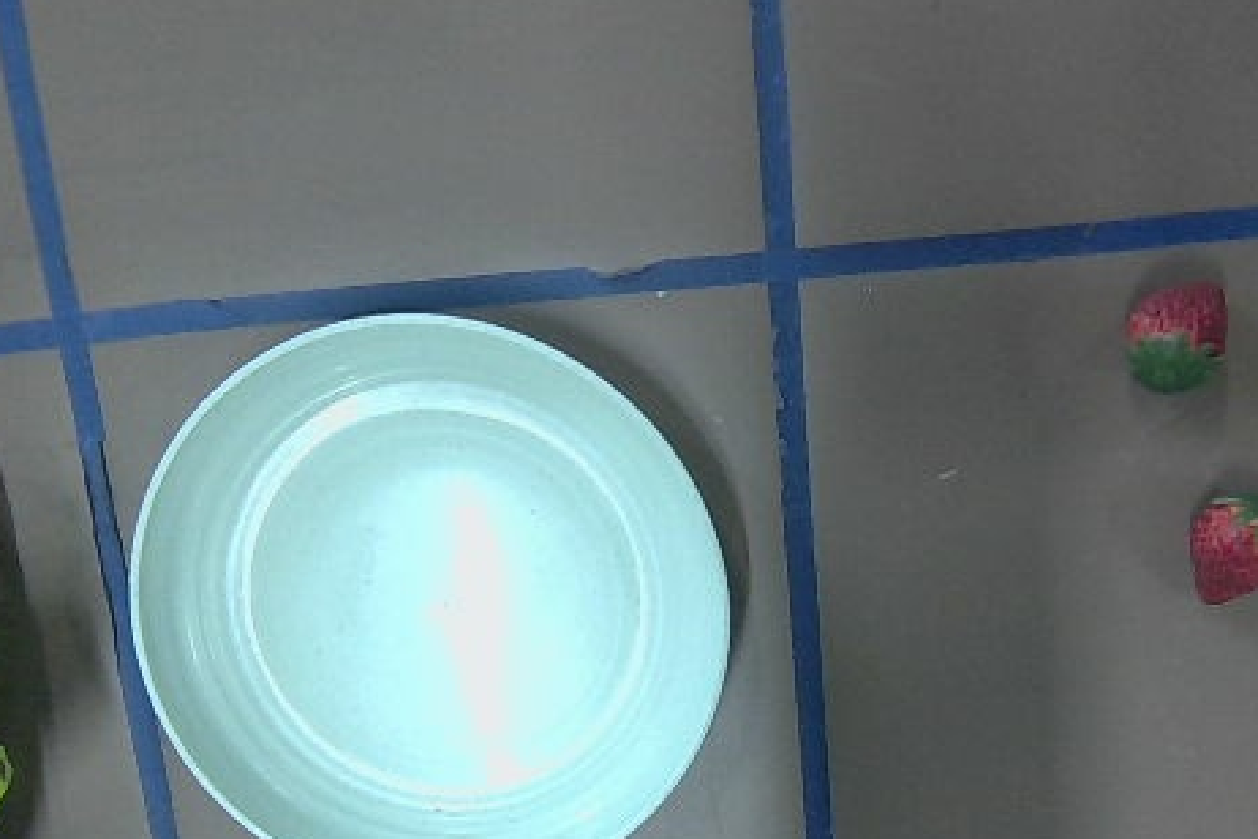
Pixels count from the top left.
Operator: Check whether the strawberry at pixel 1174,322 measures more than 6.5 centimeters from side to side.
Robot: no
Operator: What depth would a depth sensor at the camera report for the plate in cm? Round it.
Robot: approx. 44 centimeters
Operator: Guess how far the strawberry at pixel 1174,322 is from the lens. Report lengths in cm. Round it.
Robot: approx. 39 centimeters
